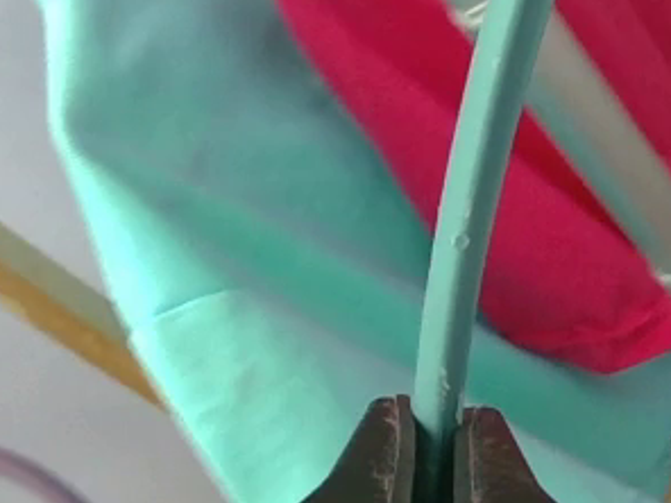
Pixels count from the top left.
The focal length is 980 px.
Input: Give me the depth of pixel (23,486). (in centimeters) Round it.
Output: It's about 70 cm away.
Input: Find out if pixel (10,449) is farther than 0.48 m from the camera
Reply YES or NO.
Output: YES.
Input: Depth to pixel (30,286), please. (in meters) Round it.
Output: About 0.46 m.
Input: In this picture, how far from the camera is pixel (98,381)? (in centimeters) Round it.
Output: It's about 69 cm away.
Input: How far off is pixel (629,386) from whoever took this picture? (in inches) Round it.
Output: Its depth is about 15 in.
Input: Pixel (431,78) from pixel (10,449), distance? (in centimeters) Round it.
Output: Roughly 49 cm.
